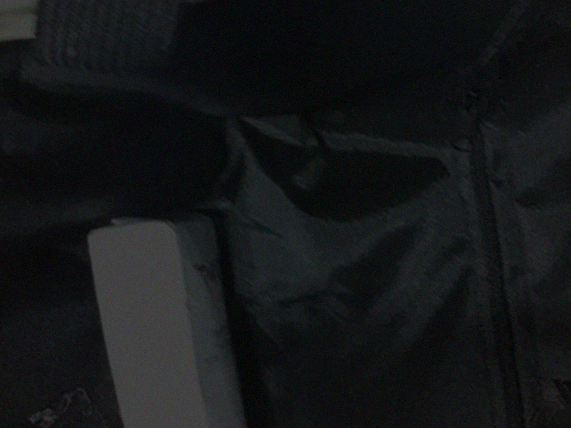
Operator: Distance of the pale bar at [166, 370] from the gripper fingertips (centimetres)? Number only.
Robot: 5.3
